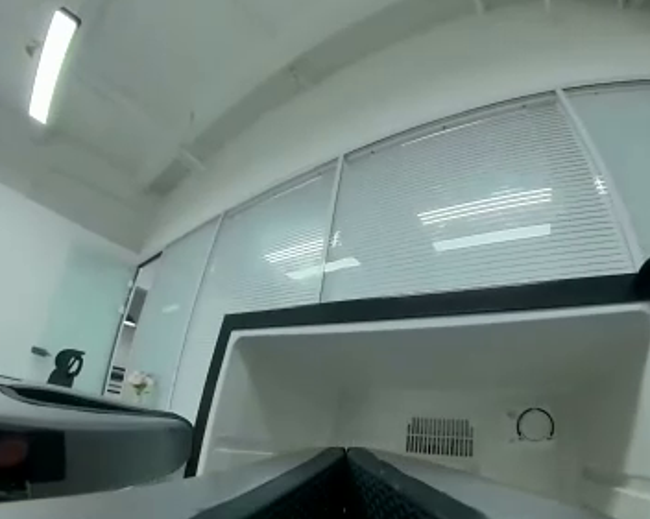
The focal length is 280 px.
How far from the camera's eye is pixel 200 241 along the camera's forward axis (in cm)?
202.3

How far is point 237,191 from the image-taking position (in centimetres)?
197.0

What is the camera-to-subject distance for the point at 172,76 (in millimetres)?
1989

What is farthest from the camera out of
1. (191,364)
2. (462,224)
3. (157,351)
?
(157,351)

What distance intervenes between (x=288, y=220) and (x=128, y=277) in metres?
2.689

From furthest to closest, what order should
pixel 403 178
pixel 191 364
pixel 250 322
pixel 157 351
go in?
pixel 157 351, pixel 191 364, pixel 403 178, pixel 250 322

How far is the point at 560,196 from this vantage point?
2.202 feet

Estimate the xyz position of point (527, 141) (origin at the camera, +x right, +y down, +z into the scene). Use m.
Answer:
(0.681, -0.434, 0.813)

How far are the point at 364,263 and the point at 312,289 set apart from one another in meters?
0.239

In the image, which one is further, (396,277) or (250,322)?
(396,277)

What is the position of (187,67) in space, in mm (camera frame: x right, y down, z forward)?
(-1077, -1530, 1939)

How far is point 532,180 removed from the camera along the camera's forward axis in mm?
749

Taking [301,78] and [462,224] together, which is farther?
[301,78]

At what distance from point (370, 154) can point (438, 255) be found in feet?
2.188

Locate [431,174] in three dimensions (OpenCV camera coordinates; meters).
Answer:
(0.394, -0.330, 1.012)

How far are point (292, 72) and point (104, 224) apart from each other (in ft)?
8.628

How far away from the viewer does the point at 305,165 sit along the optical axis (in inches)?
61.48

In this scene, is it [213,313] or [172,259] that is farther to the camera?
[172,259]

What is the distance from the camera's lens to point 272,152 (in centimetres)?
191.1

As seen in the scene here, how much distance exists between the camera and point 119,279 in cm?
291.2

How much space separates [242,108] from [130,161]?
146.9cm

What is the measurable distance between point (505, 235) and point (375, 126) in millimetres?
899

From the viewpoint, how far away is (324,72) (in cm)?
204.5
